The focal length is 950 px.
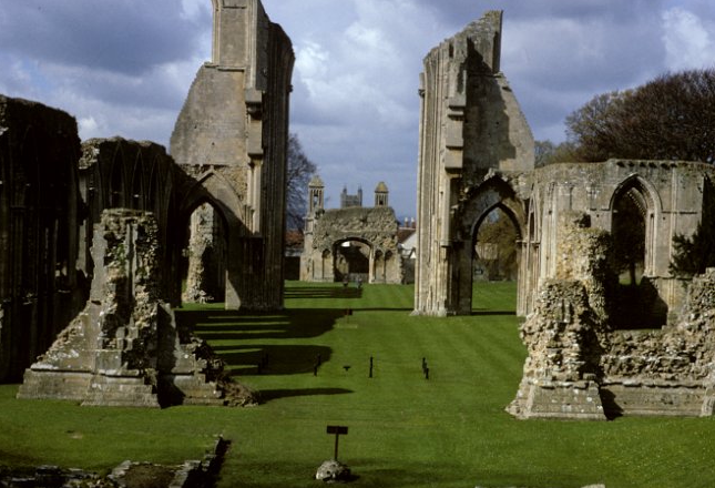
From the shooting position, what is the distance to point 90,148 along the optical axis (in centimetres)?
2715

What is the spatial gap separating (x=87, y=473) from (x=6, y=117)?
34.6 feet

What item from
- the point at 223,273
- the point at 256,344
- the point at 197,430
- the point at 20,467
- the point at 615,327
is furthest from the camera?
the point at 223,273

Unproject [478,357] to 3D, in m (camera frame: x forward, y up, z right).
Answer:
(25.01, -3.02, 3.21)

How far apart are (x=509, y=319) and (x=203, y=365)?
2054 cm

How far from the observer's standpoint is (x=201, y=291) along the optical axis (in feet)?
145

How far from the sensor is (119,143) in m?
29.7

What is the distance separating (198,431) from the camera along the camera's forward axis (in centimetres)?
1518

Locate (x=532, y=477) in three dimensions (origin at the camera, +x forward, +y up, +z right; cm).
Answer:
(1260, -314, 236)

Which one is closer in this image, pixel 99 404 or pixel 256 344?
pixel 99 404

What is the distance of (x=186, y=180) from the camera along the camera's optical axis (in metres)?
39.3

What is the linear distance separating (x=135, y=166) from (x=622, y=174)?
1723 cm

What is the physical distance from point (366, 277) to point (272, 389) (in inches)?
1987

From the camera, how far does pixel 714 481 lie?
12.3 metres

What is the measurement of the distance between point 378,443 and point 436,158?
89.3 feet

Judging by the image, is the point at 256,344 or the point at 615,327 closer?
the point at 256,344

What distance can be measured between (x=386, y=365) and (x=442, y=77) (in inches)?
794

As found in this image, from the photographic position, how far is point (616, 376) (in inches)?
679

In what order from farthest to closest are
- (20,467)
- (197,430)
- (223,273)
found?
(223,273) > (197,430) > (20,467)

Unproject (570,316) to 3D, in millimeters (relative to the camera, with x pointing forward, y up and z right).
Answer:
(16812, -1300, 3814)

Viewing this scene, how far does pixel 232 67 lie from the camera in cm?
4010

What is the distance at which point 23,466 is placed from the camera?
40.9 feet

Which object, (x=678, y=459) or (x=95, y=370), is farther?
(x=95, y=370)
